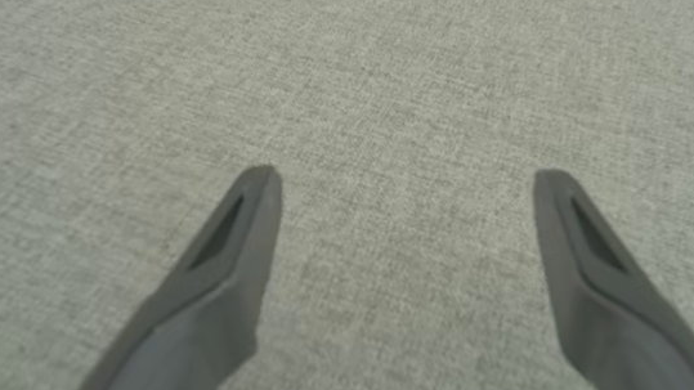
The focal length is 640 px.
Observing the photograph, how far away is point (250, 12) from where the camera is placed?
17.9cm

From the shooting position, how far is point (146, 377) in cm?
7.1

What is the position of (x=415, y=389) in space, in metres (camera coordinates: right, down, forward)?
(0.011, 0.032, 0.107)

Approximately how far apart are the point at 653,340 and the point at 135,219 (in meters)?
0.095

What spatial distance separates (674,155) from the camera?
0.146 metres

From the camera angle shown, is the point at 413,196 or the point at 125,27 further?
the point at 125,27

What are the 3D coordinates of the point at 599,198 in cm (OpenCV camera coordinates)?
(5.5, 0.1, 13.5)

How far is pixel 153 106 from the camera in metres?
0.150

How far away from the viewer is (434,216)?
0.427 feet

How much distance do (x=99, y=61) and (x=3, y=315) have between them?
0.072 metres

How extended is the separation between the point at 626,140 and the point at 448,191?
0.049m

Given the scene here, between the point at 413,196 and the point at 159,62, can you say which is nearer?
the point at 413,196

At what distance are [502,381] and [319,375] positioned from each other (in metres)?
0.030

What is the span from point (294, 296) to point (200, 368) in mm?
40

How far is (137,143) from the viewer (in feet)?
0.466

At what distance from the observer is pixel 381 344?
0.112 metres

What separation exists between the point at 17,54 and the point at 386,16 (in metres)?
0.099

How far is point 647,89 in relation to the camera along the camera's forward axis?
16.3cm

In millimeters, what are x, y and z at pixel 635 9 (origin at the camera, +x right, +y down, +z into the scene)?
(93, -60, 194)

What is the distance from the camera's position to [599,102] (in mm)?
158
